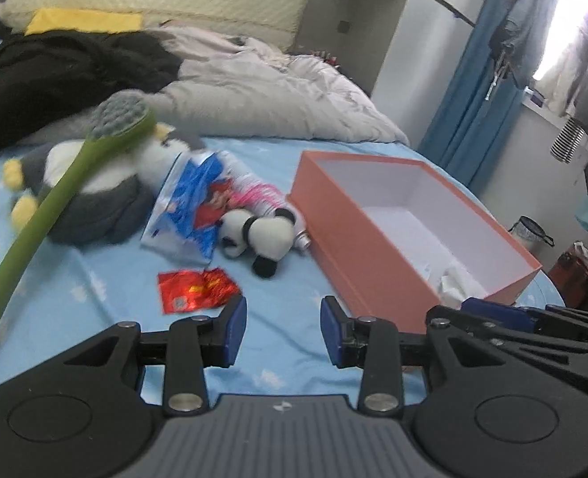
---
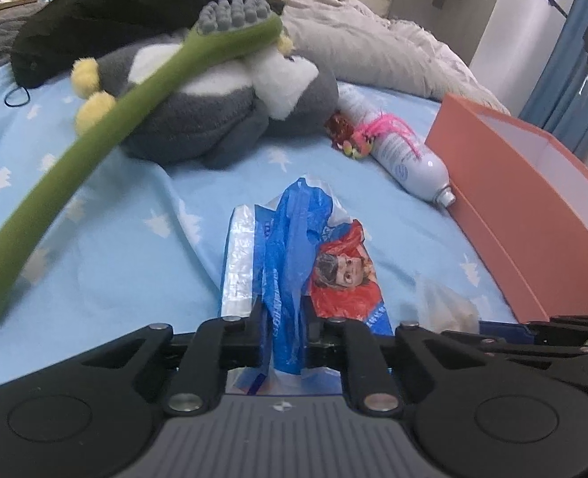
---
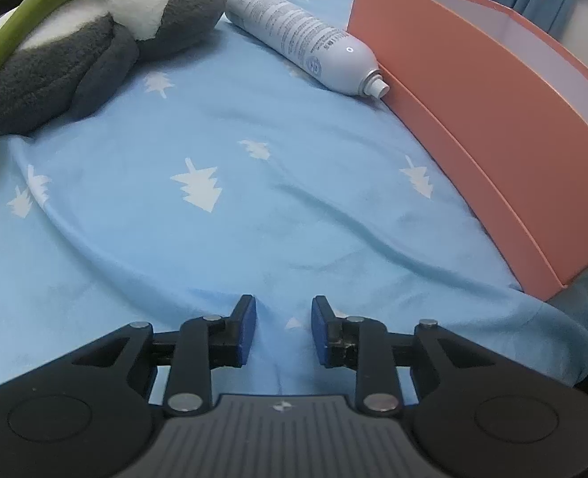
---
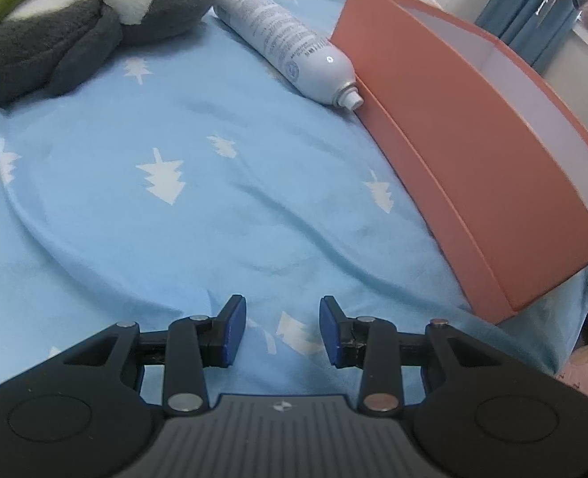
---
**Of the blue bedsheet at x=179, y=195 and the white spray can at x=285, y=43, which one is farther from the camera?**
The white spray can

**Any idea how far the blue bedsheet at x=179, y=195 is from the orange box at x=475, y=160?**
21.0 cm

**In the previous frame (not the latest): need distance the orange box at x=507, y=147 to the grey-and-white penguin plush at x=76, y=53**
34.0 cm

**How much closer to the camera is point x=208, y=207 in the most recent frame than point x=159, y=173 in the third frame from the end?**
6.8 cm

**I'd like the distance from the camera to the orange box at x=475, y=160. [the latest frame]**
21.1 cm

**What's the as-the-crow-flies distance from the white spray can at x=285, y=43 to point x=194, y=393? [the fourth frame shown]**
32.0 cm

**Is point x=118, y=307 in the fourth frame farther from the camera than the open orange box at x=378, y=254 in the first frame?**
Nope

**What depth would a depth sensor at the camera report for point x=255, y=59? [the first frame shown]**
107.8 cm

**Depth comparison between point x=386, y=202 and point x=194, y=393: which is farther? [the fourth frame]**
Point x=386, y=202

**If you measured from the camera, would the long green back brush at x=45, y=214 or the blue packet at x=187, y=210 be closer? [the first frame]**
The long green back brush

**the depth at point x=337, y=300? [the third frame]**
18.6 cm

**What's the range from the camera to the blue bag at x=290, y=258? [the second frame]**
16.6 cm

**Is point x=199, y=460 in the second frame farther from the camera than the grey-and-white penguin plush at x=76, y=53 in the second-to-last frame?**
Nope

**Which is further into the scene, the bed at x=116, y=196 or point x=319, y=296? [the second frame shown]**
The bed at x=116, y=196

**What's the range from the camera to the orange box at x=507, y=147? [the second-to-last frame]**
19.6 cm

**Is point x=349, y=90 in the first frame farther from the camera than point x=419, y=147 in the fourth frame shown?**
Yep

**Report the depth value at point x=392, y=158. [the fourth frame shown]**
28.8 cm

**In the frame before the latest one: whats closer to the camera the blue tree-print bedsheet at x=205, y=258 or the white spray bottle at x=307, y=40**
The blue tree-print bedsheet

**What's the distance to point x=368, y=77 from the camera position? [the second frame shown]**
61.0 cm

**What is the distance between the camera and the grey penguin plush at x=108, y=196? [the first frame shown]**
37.1 cm

